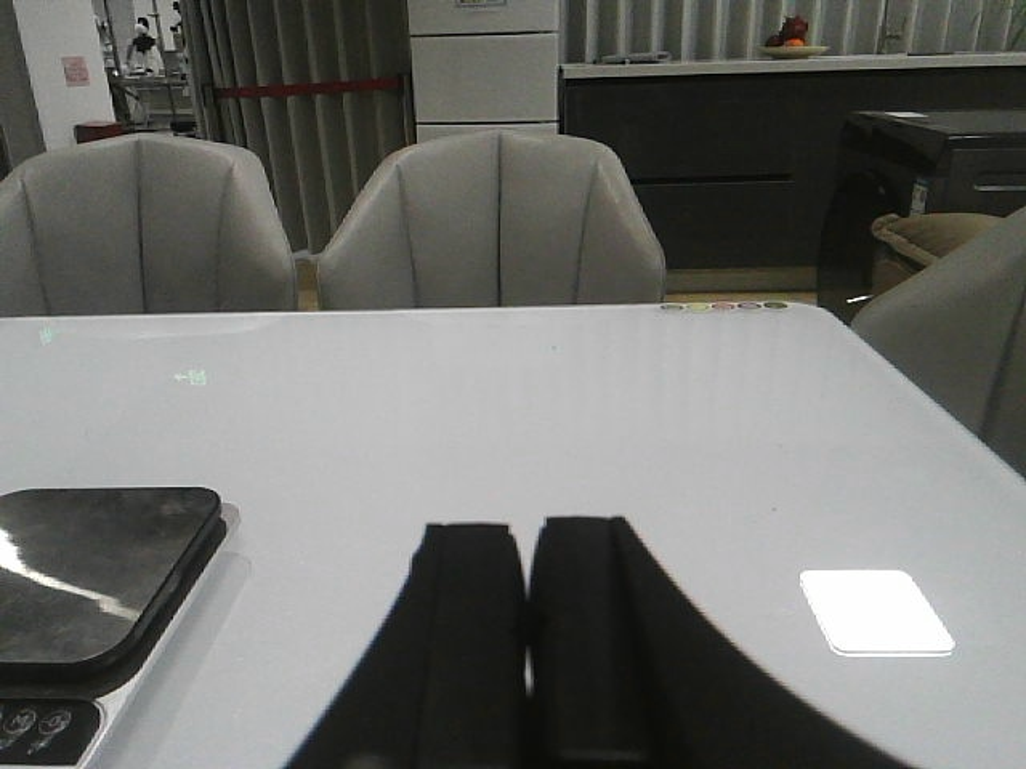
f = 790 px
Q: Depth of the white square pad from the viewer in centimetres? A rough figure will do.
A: 40
